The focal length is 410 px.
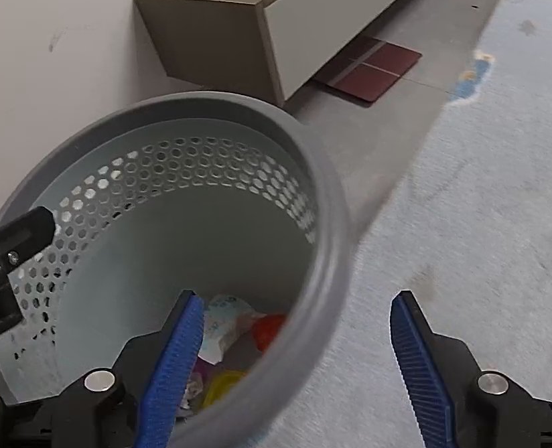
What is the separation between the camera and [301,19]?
621 mm

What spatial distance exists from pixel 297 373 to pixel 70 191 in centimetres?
24.8

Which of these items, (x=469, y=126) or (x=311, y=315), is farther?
(x=469, y=126)

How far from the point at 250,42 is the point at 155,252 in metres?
0.378

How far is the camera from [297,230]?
0.315 m

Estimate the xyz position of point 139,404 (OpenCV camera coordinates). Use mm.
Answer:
(-28, 37, 75)

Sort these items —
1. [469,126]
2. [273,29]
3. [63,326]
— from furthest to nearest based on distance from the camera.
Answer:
[273,29] → [63,326] → [469,126]

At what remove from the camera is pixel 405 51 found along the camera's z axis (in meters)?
1.001

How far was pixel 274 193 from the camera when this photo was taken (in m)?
0.315

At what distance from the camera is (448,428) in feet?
0.221

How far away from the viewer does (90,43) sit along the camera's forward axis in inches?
25.66

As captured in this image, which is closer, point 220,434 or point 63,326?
point 220,434

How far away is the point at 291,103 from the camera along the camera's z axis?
0.971m

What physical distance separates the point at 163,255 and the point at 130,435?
343mm

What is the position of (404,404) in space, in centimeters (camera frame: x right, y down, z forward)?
(5.6, 8.0, 16.2)

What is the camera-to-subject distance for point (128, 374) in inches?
3.29

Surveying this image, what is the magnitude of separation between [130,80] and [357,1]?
19.06 inches
